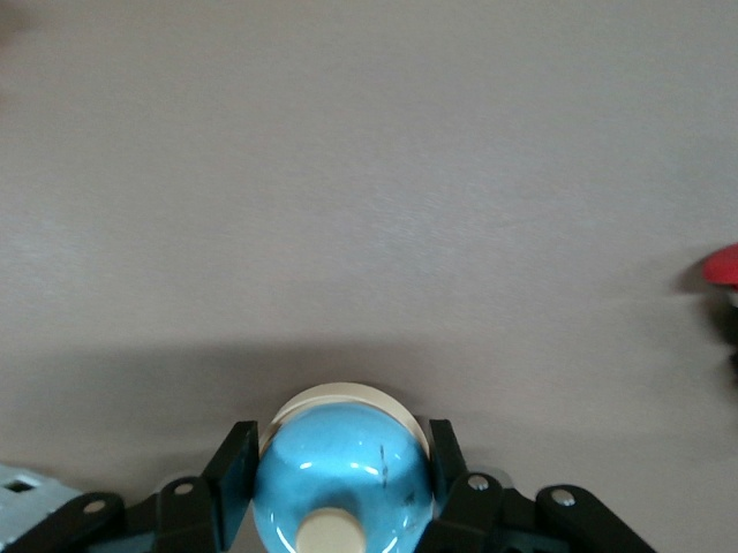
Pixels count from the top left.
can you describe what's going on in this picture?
a robot gripper with black fingers is at the bottom of the view, with a shiny blue rounded object with cream parts between them. the background is a plain greyish surface with soft shadows. something red and black is partly visible at the right edge.

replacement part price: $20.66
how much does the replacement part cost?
$20.66

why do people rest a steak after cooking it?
resting lets the juices settle so less runs out when you cut it.

Where along the depth axis is the surface at (601, 58), counting from the camera, in centimeters? Number only.
17.6

From the camera's point of view, which is nearer: the point seen at (344, 466) or the surface at (482, 179)?
point seen at (344, 466)

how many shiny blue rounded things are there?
just one

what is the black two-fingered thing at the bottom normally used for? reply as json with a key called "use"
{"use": "gripping and holding objects"}

